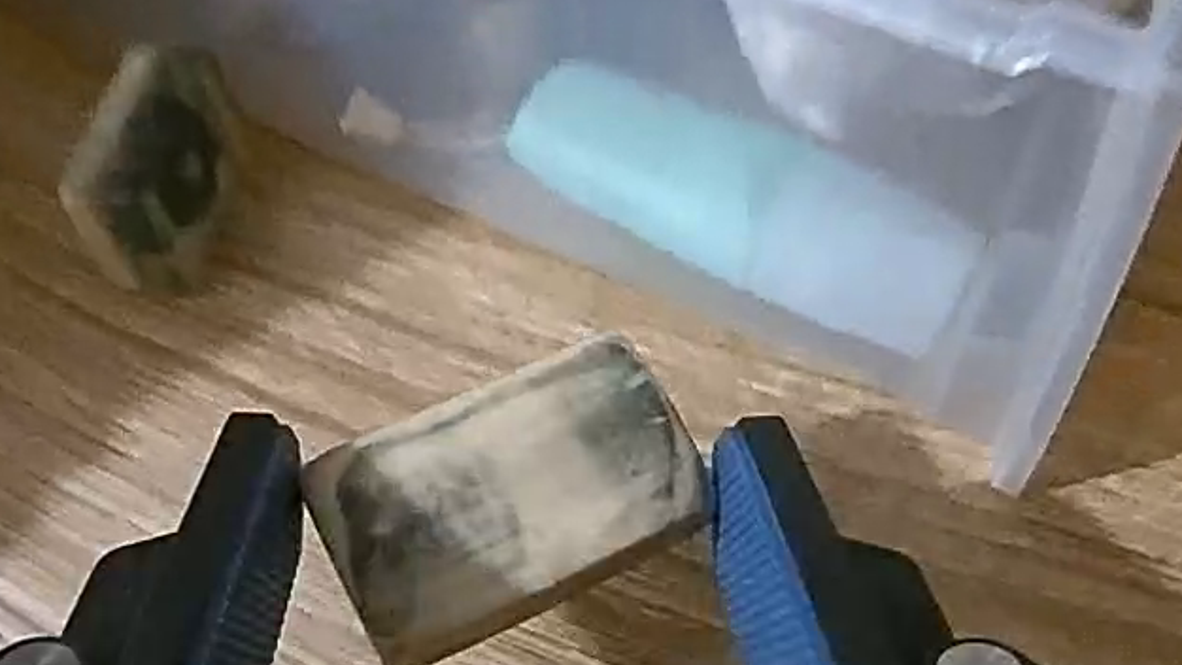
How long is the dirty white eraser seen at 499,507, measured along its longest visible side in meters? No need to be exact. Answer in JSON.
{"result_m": 0.04}
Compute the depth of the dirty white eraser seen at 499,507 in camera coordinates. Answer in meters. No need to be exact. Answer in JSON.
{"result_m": 0.12}
